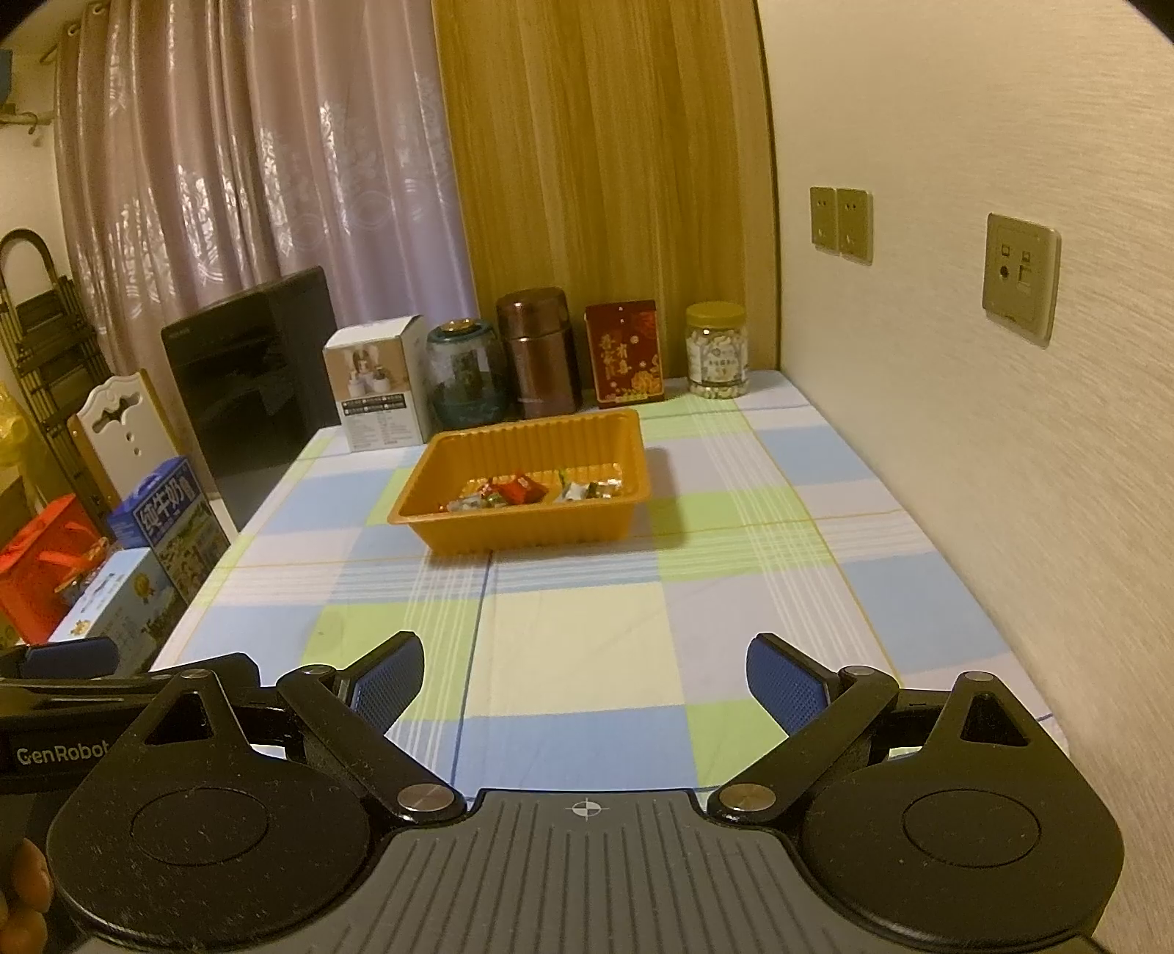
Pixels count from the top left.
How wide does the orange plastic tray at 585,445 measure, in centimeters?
It measures about 27.1 centimeters.
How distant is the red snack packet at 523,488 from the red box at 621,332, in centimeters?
Around 31.1 centimeters.
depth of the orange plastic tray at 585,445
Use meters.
Its depth is about 0.700 meters.
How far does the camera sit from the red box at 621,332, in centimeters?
Maybe 78.9 centimeters.
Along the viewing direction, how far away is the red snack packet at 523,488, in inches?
The camera is 24.9 inches from the red snack packet at 523,488.
